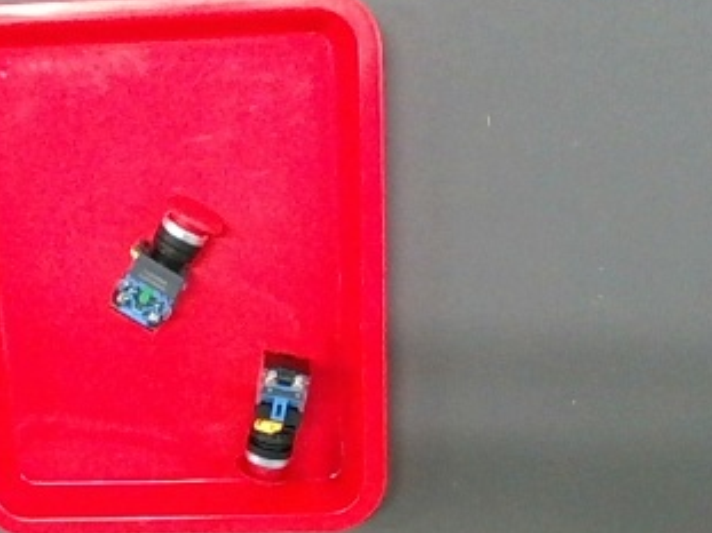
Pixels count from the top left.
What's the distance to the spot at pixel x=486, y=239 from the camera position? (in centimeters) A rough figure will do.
57 centimeters
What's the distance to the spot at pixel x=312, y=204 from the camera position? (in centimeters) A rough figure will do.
55 centimeters
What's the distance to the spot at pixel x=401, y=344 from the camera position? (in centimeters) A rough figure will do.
58 centimeters
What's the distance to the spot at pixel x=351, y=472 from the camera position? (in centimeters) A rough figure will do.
58 centimeters
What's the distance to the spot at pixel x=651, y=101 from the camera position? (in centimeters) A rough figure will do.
56 centimeters
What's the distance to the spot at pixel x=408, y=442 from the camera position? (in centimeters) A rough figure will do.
59 centimeters
